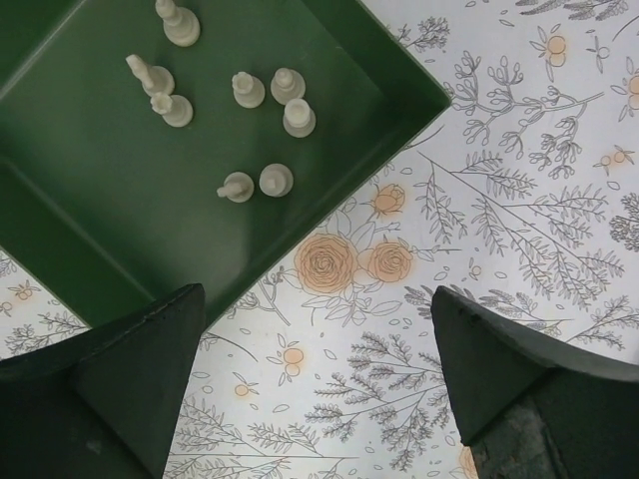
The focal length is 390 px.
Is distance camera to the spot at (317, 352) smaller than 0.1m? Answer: no
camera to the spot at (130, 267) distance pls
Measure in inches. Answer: 9.6
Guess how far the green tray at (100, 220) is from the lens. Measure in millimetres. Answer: 236
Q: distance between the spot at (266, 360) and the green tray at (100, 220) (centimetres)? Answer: 13.6
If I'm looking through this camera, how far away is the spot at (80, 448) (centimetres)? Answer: 7.3
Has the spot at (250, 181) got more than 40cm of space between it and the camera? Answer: no
